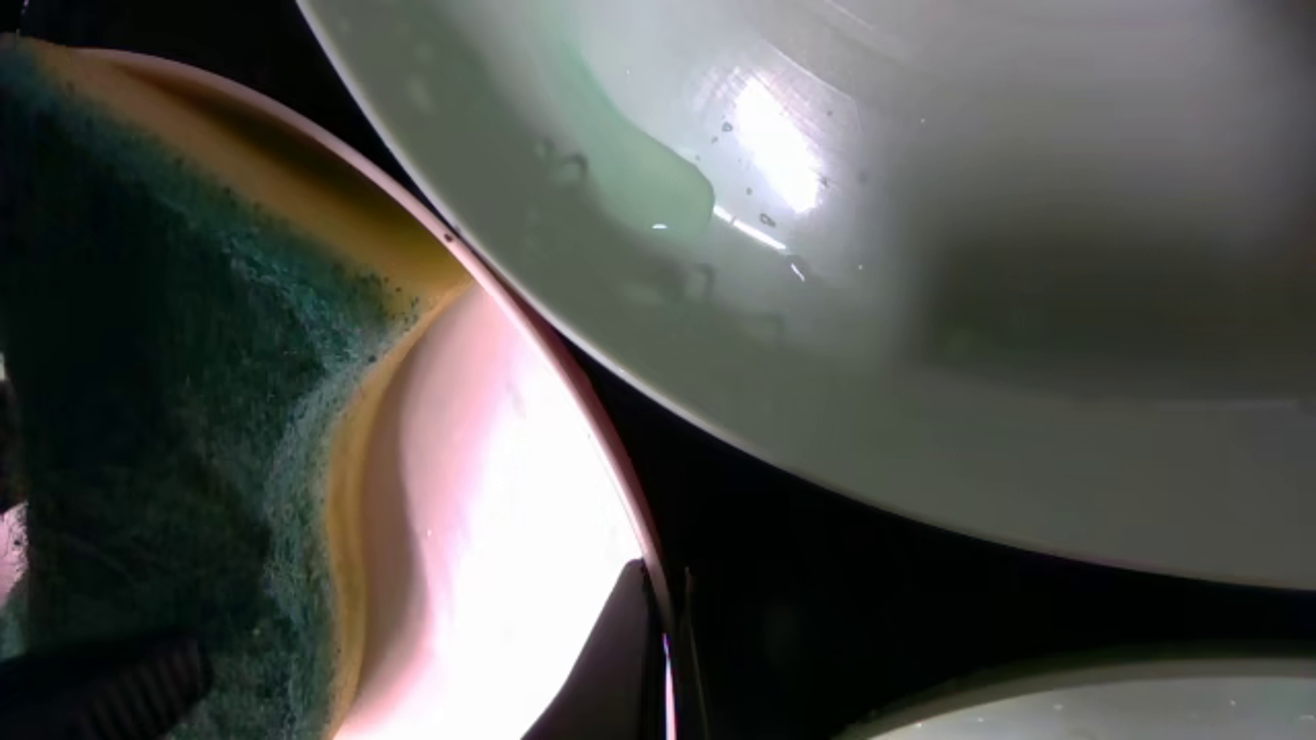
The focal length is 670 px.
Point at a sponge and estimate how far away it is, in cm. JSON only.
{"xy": [227, 284], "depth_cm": 7.8}
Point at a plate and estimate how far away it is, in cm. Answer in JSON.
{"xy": [911, 225], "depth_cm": 7.8}
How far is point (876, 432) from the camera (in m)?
0.08
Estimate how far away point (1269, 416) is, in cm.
7.0
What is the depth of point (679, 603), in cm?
8.7
